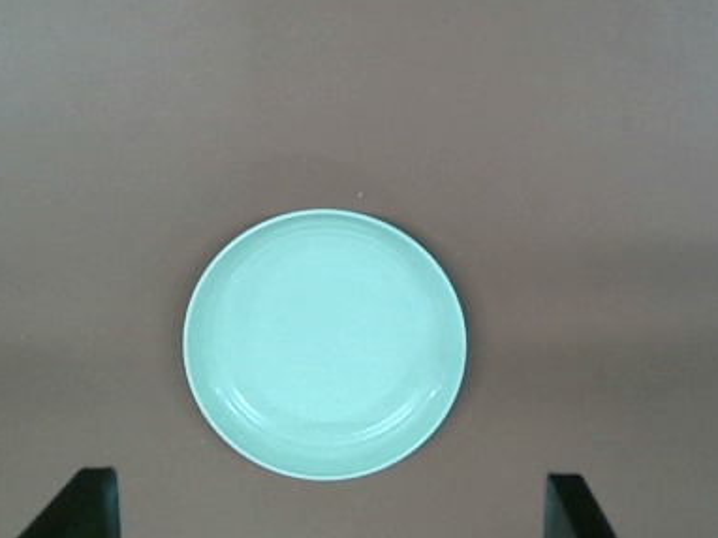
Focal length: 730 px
<question>Gripper aimed at the blue plate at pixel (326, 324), within 3 cm? Answer yes or no.</question>
<answer>no</answer>
<question>Estimate the distance from the camera to the blue plate. I need it in centimetres.</question>
<answer>roughly 53.0 cm</answer>
